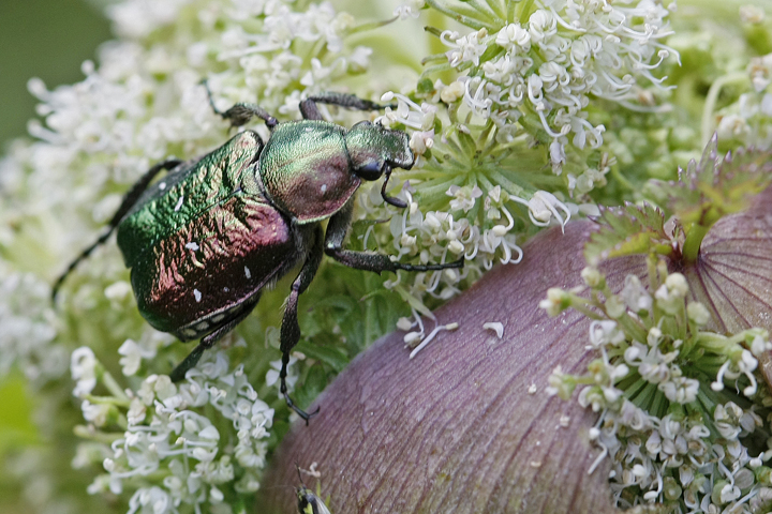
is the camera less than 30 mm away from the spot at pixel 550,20 No
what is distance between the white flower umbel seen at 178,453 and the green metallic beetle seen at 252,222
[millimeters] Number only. 13
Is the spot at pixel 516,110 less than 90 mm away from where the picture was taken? Yes
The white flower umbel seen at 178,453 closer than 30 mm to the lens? No
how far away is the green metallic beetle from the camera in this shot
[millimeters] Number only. 65
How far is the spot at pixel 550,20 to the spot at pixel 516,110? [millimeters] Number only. 5
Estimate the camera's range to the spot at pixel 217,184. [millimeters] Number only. 67
